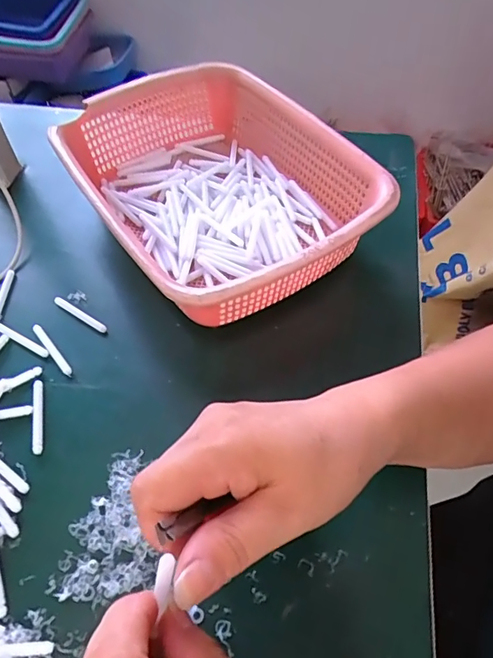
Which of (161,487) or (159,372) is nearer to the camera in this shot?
(161,487)

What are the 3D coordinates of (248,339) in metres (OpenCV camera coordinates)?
(0.002, 0.009, 0.398)

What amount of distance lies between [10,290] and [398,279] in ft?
1.14

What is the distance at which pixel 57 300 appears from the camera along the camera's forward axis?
409mm

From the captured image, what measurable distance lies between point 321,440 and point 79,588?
0.19m

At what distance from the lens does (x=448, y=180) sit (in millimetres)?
1362

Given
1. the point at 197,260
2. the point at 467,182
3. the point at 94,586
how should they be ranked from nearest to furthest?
the point at 94,586, the point at 197,260, the point at 467,182

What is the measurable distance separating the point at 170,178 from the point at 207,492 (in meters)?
0.36

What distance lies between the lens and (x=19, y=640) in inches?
10.53

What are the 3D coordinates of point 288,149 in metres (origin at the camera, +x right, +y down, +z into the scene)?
(0.041, -0.178, 0.466)

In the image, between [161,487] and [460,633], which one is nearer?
[161,487]

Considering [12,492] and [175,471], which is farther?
[12,492]

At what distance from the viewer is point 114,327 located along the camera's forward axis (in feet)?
1.30

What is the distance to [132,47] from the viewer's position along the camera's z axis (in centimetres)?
126.9

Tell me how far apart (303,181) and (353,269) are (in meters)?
0.11

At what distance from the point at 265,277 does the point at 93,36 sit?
124.5 centimetres

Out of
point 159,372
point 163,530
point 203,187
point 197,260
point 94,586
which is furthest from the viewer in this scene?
point 203,187

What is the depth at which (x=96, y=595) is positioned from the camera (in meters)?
0.28

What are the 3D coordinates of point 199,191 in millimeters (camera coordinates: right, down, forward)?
(-47, -138, 469)

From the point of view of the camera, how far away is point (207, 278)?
1.342 ft

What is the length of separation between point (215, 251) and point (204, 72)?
0.21 meters

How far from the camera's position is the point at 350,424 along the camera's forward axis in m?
0.23

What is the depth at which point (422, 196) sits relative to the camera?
1281 mm
